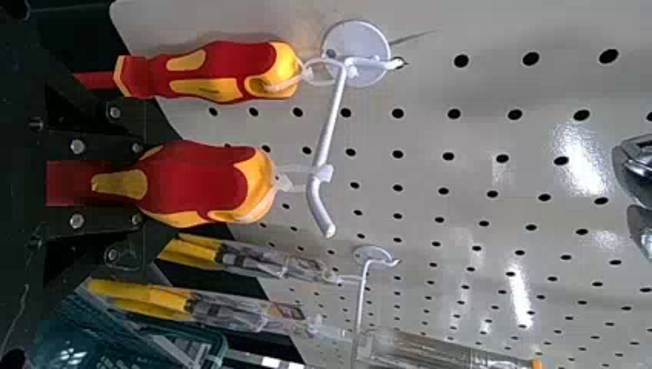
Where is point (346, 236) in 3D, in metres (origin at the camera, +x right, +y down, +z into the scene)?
(0.017, 0.043, 0.275)

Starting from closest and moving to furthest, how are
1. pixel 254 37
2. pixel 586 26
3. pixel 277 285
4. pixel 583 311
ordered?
pixel 586 26 → pixel 254 37 → pixel 583 311 → pixel 277 285

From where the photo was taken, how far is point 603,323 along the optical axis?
0.28 m

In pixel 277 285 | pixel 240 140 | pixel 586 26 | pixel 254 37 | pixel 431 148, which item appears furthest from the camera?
pixel 277 285

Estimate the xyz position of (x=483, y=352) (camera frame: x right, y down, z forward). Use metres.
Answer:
(0.098, 0.106, 0.205)

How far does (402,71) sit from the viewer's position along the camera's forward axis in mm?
165

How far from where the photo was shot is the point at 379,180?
22.2cm

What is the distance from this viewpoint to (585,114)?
15.9cm

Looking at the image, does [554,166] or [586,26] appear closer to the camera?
[586,26]

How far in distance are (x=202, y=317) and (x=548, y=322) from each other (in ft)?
0.99

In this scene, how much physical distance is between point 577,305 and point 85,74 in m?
0.39

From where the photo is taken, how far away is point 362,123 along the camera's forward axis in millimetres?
193

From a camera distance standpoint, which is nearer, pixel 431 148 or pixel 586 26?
pixel 586 26

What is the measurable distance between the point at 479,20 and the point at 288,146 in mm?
128

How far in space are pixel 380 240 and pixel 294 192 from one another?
0.261 feet

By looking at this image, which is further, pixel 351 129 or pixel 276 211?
pixel 276 211

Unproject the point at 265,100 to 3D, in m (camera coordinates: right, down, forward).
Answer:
(-0.036, -0.049, 0.199)

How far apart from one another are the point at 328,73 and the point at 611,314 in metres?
0.29

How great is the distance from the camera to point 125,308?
31.4cm

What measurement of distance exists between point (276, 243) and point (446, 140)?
0.610 ft

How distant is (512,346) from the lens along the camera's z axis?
345 mm

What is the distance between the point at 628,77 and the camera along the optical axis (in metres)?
0.14

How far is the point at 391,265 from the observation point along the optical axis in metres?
0.28
